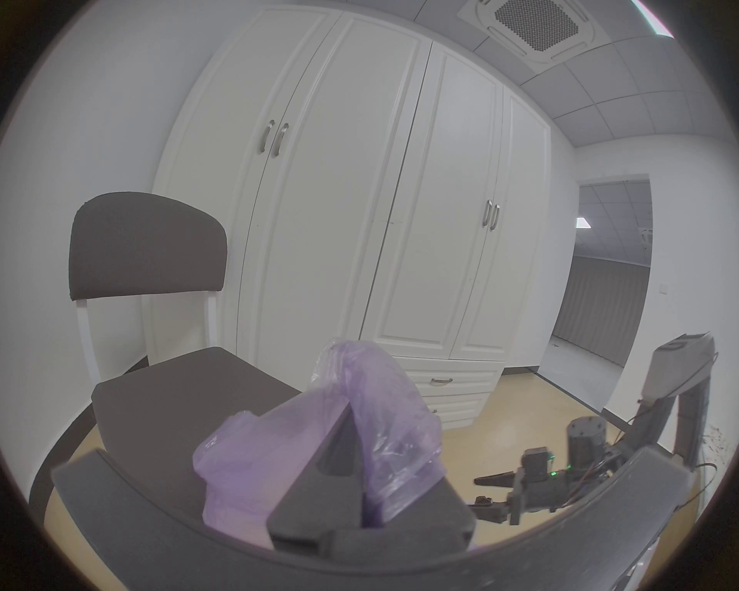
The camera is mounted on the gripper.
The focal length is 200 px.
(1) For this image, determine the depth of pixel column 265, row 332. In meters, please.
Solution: about 0.59 m
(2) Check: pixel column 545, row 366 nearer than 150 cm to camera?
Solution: no
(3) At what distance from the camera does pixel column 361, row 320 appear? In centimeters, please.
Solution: about 65 cm
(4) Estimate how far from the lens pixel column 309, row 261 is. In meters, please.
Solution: about 0.57 m
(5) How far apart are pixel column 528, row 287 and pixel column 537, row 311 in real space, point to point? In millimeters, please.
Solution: about 1323 mm
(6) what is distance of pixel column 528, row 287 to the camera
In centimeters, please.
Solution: about 81 cm
